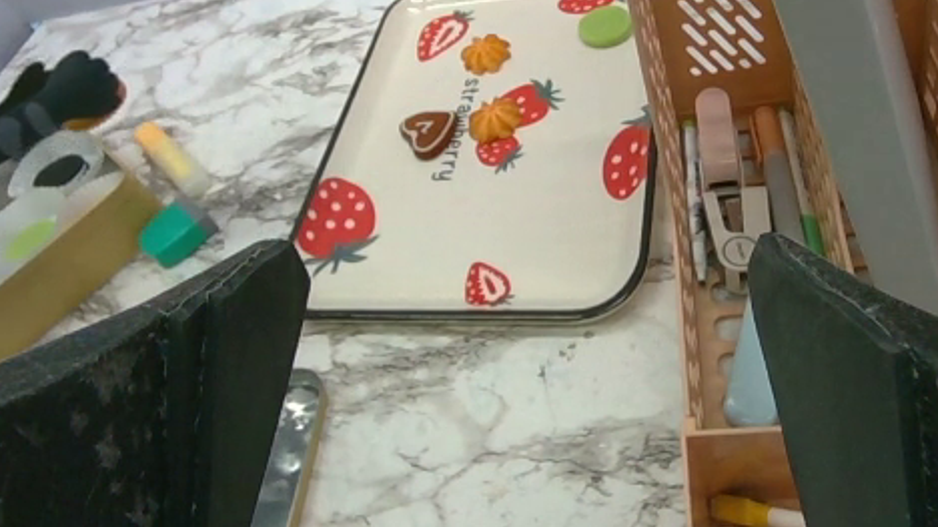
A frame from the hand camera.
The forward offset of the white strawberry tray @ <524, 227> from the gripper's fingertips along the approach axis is 9.0 inches.
